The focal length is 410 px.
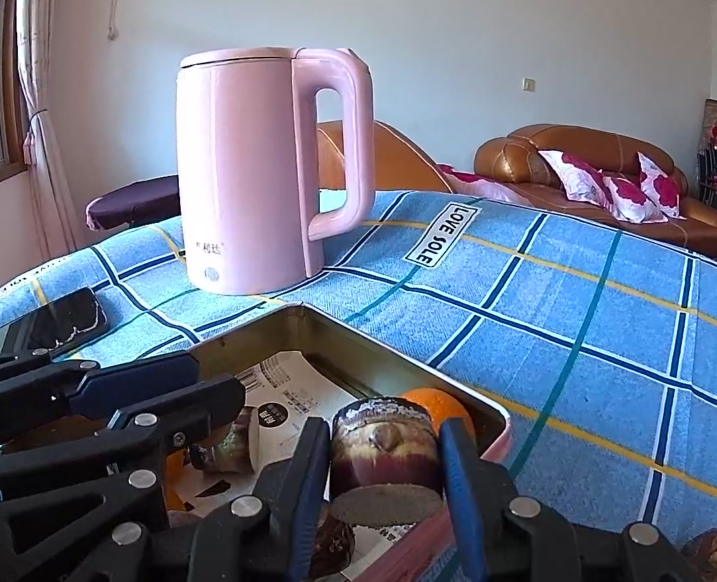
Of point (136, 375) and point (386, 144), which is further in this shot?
point (386, 144)

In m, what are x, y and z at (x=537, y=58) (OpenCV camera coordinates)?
(1.161, -1.588, 2.207)

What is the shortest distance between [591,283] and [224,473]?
0.299m

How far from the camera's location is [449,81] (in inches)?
85.59

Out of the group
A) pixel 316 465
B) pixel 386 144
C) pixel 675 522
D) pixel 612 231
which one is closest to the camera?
pixel 316 465

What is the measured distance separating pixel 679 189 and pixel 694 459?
338.4 centimetres

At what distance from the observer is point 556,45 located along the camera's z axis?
2.184 m

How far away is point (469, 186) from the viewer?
4.424 ft

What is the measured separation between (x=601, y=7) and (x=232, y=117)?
3.310 meters

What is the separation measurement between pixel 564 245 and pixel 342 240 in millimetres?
222

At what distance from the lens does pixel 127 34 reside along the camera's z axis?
1.578 metres

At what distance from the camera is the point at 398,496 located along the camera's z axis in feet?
0.311

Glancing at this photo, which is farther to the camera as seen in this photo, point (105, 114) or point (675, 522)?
point (105, 114)

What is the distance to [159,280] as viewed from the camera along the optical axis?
1.217ft

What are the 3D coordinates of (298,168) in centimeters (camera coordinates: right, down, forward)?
(-5.1, -10.3, 33.1)

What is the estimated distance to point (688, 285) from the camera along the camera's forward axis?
0.263m

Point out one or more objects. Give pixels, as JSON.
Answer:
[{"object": "brown fruit", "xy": [716, 555]}]

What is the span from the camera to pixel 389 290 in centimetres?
34.0
